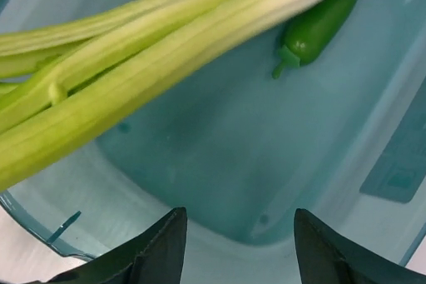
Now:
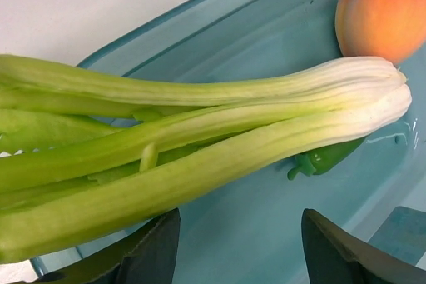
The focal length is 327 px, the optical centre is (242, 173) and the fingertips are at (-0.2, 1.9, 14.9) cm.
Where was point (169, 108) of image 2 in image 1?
[68, 47]
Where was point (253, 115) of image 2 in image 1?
[159, 20]
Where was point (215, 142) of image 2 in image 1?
[124, 61]
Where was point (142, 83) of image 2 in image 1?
[27, 32]
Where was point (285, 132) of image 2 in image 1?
[207, 24]
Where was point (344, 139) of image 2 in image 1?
[295, 6]
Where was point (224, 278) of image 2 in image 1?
[250, 202]
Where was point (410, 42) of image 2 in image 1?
out of view
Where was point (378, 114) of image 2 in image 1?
out of view
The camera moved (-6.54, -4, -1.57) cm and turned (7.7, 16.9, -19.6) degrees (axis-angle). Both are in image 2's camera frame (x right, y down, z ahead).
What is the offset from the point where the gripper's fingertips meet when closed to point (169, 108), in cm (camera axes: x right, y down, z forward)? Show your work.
Same point in image 1: (68, 47)
Lens distortion: small
With the camera's turn undone = (68, 47) rotated by (-7.7, -16.9, 19.6) degrees = (-6, 0)
Disparity in x = -6 - 169 = -175 px
Pixels from centre = -6 - 242 = -248 px
Depth = (focal length · move right - pixels from centre · move ahead) / disparity = (327 · (-6.54) - (-248) · (-1.57)) / (-175) = (-2138.58 - 389.36) / (-175) = -2527.94 / (-175) = 14.4 cm
Right of the camera = (x - centre x) · depth / focal length = (169 - 242) · 14.4 / 327 = -3.2 cm
Down from the camera = (y - centre y) · depth / focal length = (108 - 173) · 14.4 / 327 = -2.9 cm
Offset = (right, down, depth) - fingertips = (-3.2, -2.9, 14.4) - (-0.2, 1.9, 14.9) = (-3.0, -4.8, -0.5) cm
If I closed now, would that point be between the fingertips? no
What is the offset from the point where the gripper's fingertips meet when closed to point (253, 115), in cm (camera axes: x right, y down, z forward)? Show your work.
Same point in image 1: (159, 20)
Lens distortion: small
With the camera's turn undone = (159, 20) rotated by (-7.7, -16.9, 19.6) degrees = (110, 22)
Disparity in x = 110 - 253 = -143 px
Pixels from centre = 110 - 242 = -132 px
Depth = (focal length · move right - pixels from centre · move ahead) / disparity = (327 · (-6.54) - (-132) · (-1.57)) / (-143) = (-2138.58 - 207.24) / (-143) = -2345.82 / (-143) = 16.4 cm
Right of the camera = (x - centre x) · depth / focal length = (253 - 242) · 16.4 / 327 = 0.6 cm
Down from the camera = (y - centre y) · depth / focal length = (115 - 173) · 16.4 / 327 = -2.9 cm
Offset = (right, down, depth) - fingertips = (0.6, -2.9, 16.4) - (-0.2, 1.9, 14.9) = (0.8, -4.8, 1.5) cm
If I closed now, would that point be between the fingertips? no
